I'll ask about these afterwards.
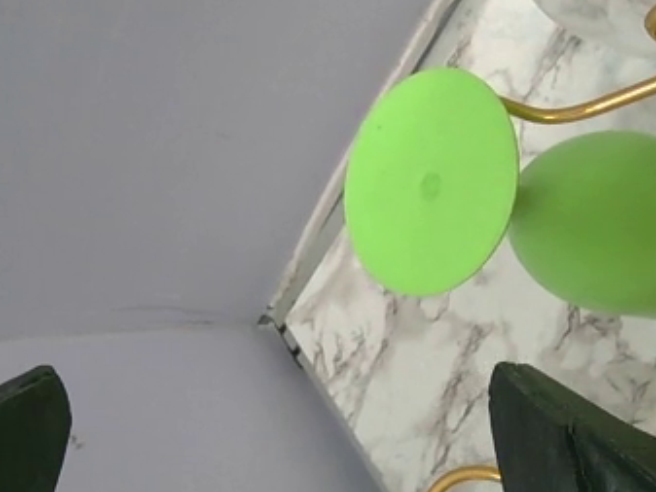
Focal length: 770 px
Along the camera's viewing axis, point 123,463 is twenty-three inches out.
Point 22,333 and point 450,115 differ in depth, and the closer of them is point 450,115.
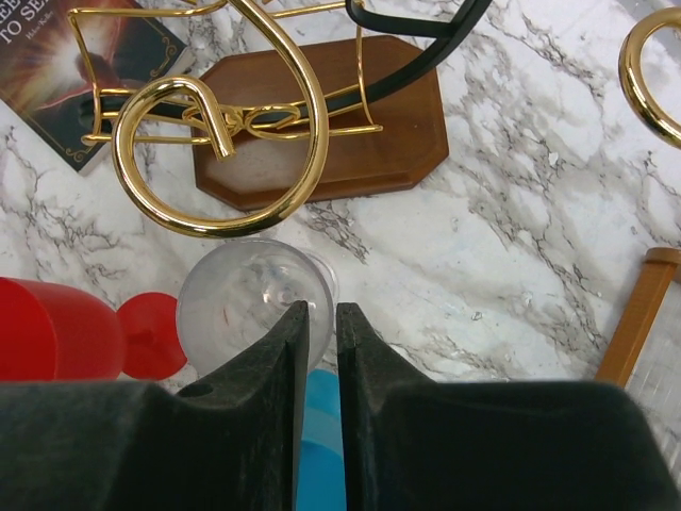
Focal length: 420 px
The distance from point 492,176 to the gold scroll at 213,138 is twelve inches.
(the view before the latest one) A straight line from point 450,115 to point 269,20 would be thirteen inches long.
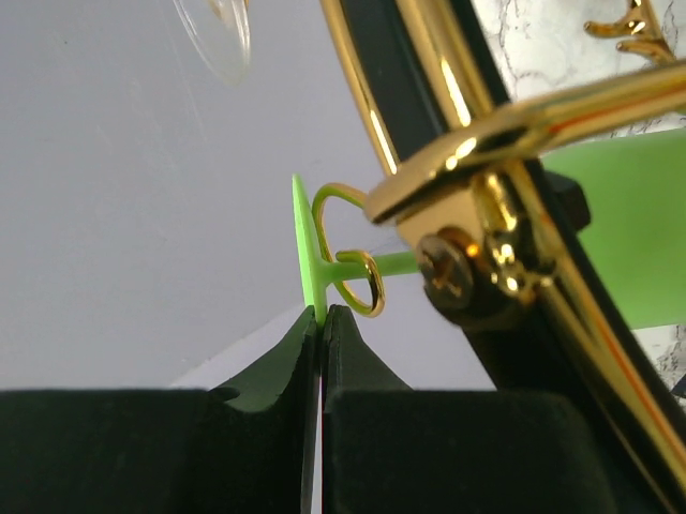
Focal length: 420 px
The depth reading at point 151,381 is twenty-one inches.
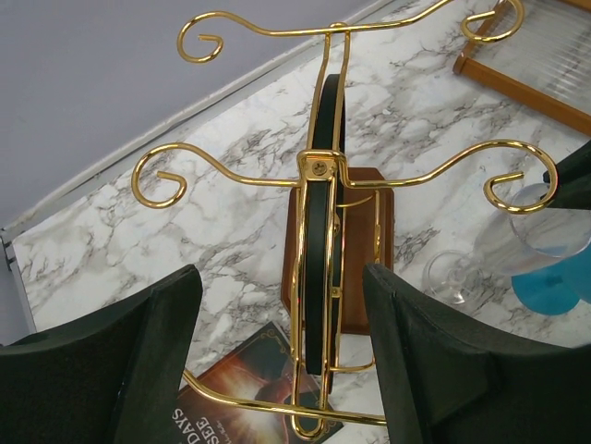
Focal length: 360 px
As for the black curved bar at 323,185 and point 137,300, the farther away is the black curved bar at 323,185.
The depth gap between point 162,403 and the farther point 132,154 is nineteen inches.
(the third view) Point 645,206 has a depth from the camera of five inches.
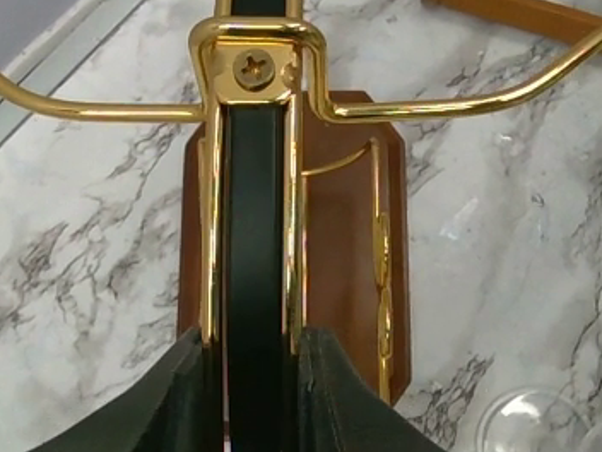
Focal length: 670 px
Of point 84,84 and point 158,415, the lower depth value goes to point 158,415.
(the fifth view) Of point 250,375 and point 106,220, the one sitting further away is point 106,220.
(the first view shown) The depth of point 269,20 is twenty-two inches.
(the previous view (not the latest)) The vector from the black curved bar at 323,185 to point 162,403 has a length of five inches.
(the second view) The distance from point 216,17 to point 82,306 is twelve inches.
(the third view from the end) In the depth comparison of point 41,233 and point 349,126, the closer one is point 41,233.
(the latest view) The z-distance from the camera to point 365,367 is fifteen inches.
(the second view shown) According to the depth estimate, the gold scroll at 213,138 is four inches from the camera.
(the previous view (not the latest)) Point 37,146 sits twenty inches from the camera.
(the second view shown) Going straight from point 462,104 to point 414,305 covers seven inches.
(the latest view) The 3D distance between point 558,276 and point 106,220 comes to eleven inches.
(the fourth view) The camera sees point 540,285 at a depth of sixteen inches.
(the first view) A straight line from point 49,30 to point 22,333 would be eleven inches long.
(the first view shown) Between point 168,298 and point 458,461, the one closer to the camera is point 458,461.
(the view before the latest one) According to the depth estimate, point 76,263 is twenty-one inches from the camera.
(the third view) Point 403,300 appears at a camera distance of twenty-four inches.
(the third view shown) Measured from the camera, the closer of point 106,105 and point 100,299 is point 106,105.
